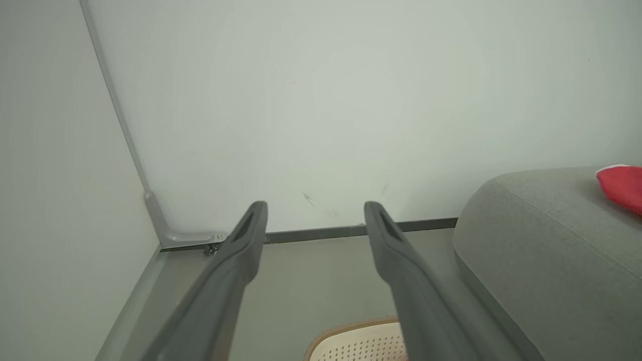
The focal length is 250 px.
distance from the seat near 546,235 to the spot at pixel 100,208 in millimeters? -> 947
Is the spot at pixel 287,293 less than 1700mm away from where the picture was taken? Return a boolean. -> True
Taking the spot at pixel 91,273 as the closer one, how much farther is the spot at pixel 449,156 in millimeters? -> 317
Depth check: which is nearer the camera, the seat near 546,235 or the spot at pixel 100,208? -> seat near 546,235
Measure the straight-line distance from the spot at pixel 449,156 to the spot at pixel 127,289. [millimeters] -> 1019
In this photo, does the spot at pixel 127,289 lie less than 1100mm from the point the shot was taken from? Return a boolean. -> True
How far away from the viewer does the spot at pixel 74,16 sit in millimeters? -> 502
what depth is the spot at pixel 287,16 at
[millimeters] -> 593
